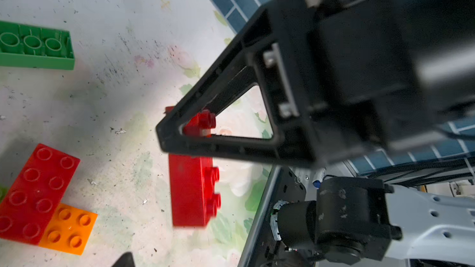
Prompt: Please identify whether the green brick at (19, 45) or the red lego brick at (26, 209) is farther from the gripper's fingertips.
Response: the green brick

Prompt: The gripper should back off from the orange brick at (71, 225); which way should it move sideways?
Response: right

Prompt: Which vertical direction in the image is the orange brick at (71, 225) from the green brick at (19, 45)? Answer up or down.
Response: down

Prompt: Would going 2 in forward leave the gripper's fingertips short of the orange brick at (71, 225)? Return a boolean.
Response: true

